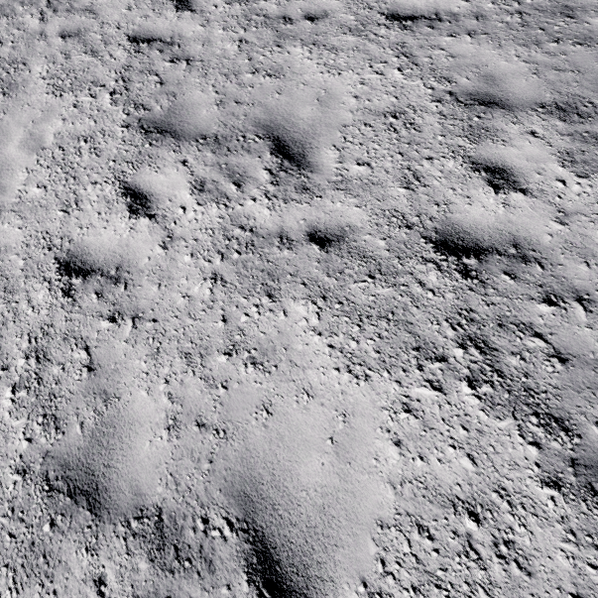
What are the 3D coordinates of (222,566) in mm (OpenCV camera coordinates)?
(-546, 1913, 2262)

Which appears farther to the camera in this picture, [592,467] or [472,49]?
[472,49]

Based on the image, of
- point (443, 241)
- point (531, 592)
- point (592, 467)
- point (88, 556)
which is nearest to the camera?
point (531, 592)

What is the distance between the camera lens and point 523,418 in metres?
2.37

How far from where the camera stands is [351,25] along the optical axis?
4.91 meters

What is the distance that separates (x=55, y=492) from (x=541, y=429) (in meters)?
3.84

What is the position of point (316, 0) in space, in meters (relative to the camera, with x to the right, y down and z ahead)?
(0.29, -4.91, 5.23)

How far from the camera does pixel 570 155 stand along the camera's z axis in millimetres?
3425

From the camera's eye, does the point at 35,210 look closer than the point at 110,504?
No

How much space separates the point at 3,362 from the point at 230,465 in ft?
8.50

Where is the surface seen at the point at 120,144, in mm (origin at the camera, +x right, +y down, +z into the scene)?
(-2398, -2075, 4269)

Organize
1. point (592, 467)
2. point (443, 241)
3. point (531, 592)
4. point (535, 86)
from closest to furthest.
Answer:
1. point (531, 592)
2. point (592, 467)
3. point (443, 241)
4. point (535, 86)

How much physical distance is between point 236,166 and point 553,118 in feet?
12.3

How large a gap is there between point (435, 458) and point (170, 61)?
624cm

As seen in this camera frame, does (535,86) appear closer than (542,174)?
No

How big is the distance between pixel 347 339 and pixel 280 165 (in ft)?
7.75

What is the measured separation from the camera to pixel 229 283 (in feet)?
10.8

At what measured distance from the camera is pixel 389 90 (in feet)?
13.7

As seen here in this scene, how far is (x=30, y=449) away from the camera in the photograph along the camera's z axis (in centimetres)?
278

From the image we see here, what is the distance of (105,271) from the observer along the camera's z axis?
11.6 feet

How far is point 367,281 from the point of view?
121 inches

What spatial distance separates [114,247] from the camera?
3.68 meters

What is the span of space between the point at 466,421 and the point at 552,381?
762mm
